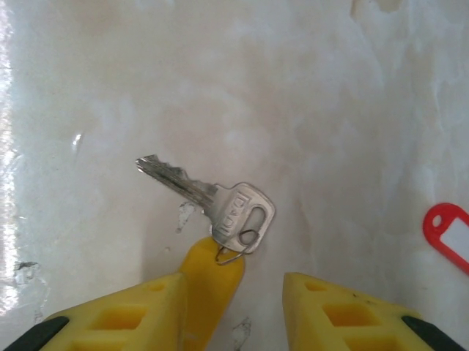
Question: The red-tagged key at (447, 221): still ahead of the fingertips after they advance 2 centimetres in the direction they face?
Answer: yep

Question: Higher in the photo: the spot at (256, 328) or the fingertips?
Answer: the fingertips

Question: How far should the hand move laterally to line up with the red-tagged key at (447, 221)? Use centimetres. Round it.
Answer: 10 right

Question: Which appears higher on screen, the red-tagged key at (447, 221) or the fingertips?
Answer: the red-tagged key at (447, 221)

